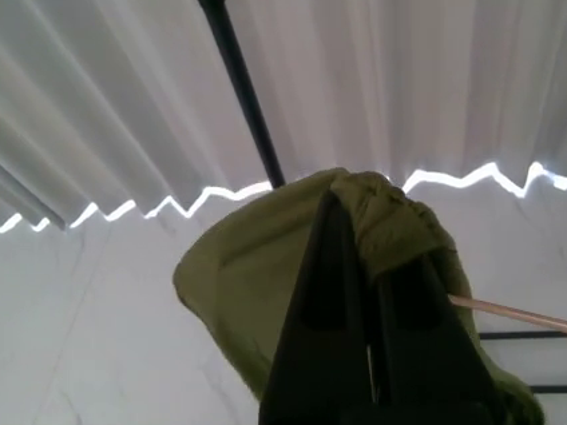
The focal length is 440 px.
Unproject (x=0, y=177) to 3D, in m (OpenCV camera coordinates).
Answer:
(-1.021, -0.130, 1.640)

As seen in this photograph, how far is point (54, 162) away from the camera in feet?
5.209

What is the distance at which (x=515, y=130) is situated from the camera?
1247mm

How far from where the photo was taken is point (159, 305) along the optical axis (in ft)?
4.898

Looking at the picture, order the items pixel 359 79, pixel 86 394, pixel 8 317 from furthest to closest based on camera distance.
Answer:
pixel 8 317 > pixel 86 394 > pixel 359 79

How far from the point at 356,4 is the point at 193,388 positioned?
1.152 metres

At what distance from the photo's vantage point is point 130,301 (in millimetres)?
1532

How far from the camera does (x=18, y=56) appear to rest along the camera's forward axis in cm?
124.5

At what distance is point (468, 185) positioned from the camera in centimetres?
145.2

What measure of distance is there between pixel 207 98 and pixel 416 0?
646 millimetres

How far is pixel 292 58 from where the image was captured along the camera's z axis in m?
1.167

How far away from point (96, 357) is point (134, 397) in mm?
204

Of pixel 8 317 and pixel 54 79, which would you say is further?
pixel 8 317

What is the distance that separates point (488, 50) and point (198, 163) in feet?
3.275

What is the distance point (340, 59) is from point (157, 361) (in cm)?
106.0

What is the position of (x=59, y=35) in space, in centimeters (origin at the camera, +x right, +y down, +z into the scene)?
(-59.0, -47.2, 117.9)

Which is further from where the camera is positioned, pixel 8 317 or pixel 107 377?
pixel 8 317

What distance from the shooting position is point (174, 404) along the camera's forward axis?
130.3 centimetres

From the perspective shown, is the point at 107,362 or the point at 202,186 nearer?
the point at 107,362

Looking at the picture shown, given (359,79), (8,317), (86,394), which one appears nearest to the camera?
(359,79)

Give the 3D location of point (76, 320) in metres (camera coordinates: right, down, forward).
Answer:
(-0.705, 0.369, 1.545)

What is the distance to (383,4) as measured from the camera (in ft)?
3.291

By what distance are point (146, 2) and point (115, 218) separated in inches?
36.97
